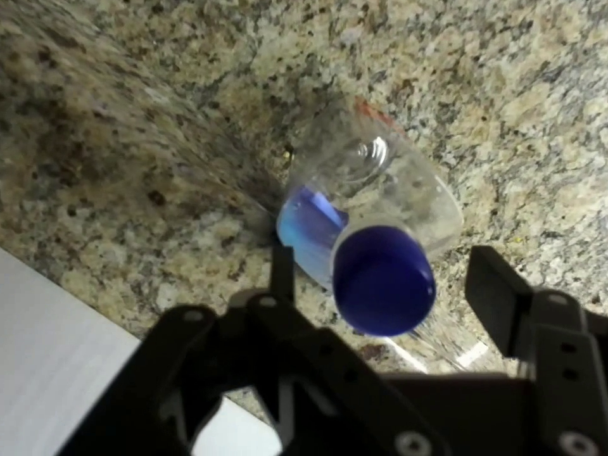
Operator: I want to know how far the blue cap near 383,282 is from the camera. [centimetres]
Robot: about 13.3 cm
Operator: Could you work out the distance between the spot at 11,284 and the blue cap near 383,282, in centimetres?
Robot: about 16.0 cm
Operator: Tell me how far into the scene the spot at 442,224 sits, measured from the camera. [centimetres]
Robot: about 17.7 cm
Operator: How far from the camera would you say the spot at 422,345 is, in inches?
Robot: about 9.2 in
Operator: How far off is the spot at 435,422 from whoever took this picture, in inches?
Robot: about 3.3 in
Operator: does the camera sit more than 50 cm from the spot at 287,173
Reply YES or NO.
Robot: NO
